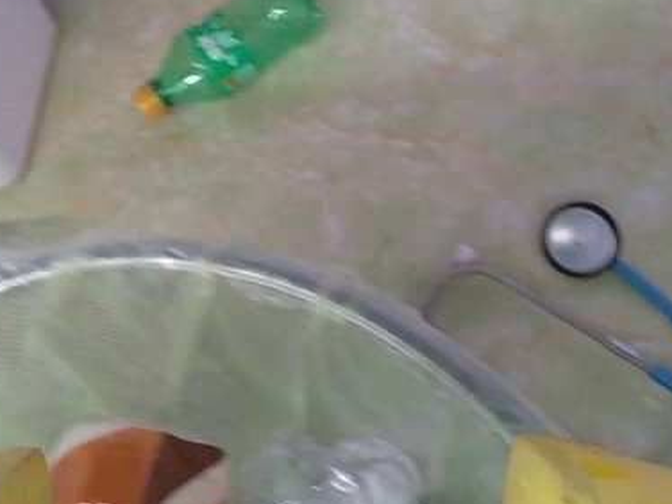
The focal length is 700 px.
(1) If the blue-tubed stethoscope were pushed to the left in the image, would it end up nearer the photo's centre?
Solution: Yes
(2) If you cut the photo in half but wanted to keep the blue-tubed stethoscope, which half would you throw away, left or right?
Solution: Left
